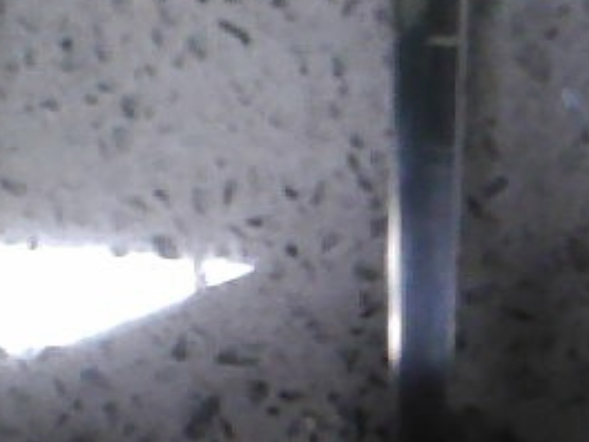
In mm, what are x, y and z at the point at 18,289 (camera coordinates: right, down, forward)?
(-29, 7, 123)

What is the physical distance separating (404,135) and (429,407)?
0.099ft

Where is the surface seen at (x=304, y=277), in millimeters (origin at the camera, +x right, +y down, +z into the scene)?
(1, 6, 121)

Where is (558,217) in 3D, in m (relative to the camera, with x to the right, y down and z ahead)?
(0.029, 0.000, 0.118)

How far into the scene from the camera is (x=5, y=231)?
0.122 meters

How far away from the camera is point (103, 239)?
0.399ft

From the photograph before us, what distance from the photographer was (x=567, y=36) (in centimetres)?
11.5

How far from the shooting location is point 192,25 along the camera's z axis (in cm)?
11.7

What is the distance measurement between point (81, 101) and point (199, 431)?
38 millimetres

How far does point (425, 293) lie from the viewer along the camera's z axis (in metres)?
0.120

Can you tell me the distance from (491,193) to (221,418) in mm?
39

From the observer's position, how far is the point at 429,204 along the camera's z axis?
0.118m

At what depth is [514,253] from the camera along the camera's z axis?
119 millimetres

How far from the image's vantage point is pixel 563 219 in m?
0.118

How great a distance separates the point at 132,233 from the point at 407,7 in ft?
0.125

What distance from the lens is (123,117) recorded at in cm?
11.9
